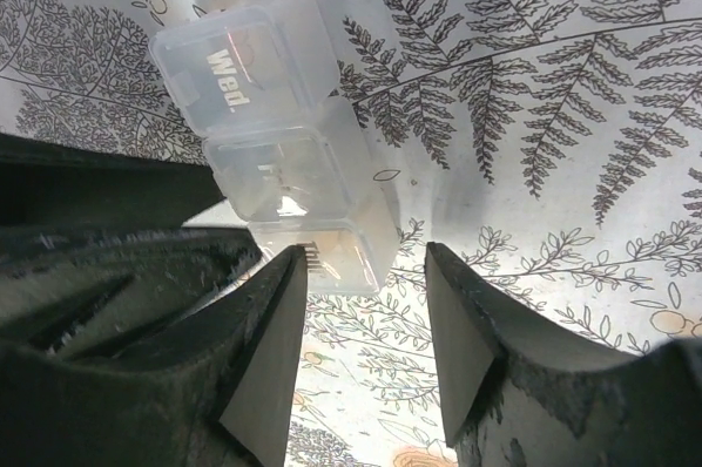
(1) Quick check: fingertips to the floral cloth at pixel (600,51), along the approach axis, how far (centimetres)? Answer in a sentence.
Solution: Depth-wise, along the approach, the floral cloth at pixel (600,51) lies in front of the fingers by 1.3 centimetres.
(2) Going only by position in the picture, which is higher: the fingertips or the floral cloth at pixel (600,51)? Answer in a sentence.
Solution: In the picture, the floral cloth at pixel (600,51) appears higher than the fingertips.
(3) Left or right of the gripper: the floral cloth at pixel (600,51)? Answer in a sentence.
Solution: From the hand's current position, the floral cloth at pixel (600,51) is to the right.
